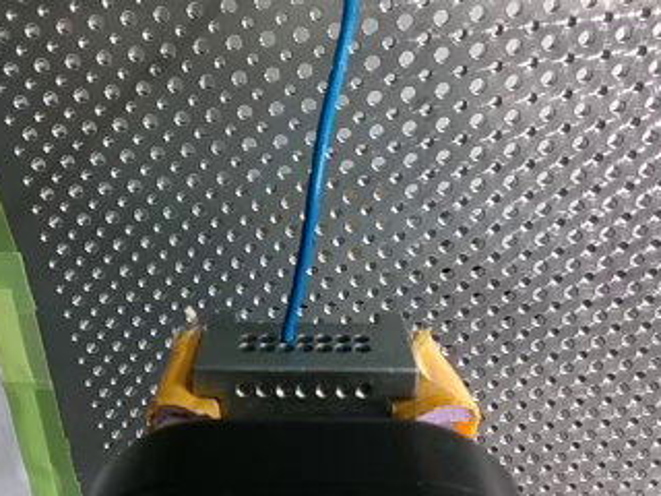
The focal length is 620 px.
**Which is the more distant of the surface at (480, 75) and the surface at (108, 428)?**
The surface at (108, 428).

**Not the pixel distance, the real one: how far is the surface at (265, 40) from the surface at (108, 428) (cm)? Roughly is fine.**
Approx. 32 cm.

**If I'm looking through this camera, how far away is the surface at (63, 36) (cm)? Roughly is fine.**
Approx. 37 cm.

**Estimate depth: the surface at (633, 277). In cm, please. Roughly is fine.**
Approx. 42 cm.

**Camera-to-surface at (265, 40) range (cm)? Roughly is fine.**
Approx. 37 cm.

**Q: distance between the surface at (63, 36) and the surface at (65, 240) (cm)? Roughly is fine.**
Approx. 13 cm.

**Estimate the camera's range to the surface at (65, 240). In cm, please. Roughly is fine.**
Approx. 42 cm.

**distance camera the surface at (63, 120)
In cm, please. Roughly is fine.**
Approx. 39 cm.

